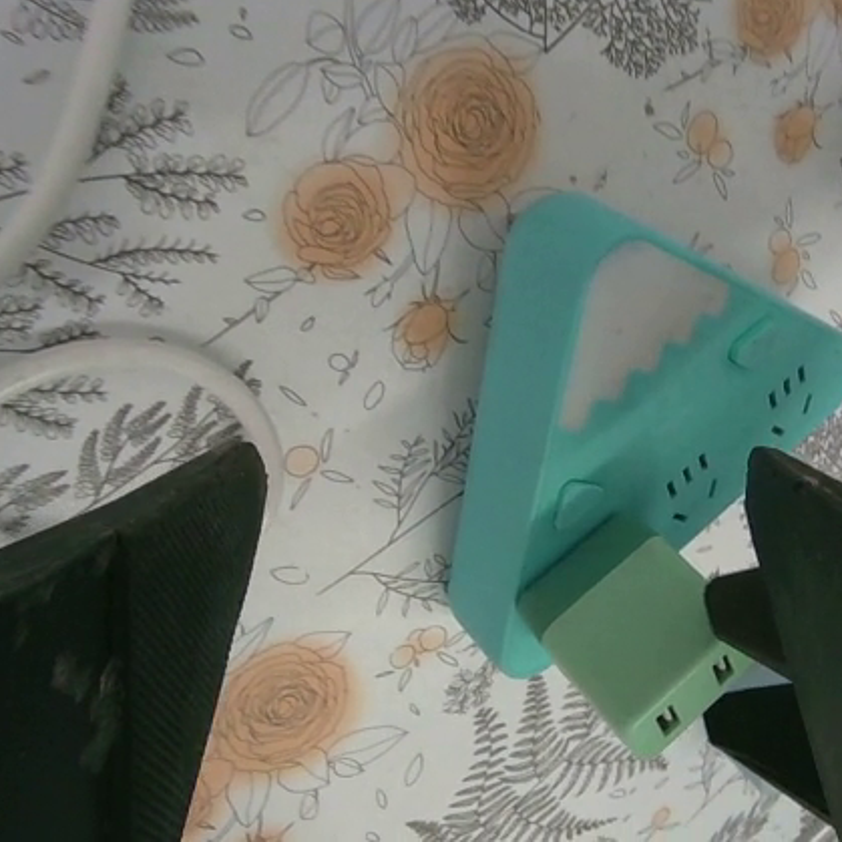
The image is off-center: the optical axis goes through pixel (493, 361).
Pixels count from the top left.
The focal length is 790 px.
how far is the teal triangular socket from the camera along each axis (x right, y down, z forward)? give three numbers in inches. [1.7, 0.2, 8.0]
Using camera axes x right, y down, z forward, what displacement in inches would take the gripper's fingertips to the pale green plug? [1.2, 2.0, 1.4]
